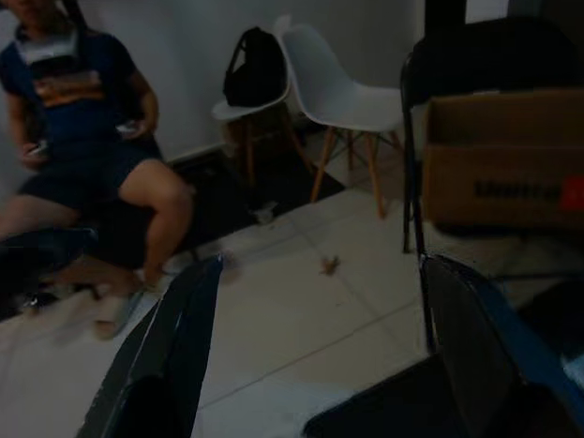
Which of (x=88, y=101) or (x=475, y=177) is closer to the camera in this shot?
(x=475, y=177)

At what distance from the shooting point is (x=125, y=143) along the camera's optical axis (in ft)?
4.034

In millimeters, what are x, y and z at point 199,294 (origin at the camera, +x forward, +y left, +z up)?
(89, 22, -18)

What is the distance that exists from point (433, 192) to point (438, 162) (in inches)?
2.54

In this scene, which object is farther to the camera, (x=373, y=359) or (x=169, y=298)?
(x=373, y=359)

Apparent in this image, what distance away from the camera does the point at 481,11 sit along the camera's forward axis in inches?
40.14

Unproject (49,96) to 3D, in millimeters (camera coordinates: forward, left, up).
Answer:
(1206, 776, 392)

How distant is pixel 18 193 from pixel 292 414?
965 mm

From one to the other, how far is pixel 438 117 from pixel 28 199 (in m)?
1.122

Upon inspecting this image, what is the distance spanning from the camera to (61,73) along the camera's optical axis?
3.915 ft

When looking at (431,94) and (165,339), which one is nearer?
(165,339)

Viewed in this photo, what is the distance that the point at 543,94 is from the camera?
0.819 m

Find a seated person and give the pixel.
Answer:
(79,115)

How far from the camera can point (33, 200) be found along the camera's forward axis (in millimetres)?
1073

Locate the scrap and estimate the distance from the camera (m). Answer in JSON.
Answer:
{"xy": [330, 264], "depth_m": 1.290}

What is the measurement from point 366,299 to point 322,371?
0.270 metres

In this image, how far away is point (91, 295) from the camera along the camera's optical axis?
135.8 cm

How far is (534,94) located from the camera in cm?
82.5

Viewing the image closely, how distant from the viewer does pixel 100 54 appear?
4.095 feet
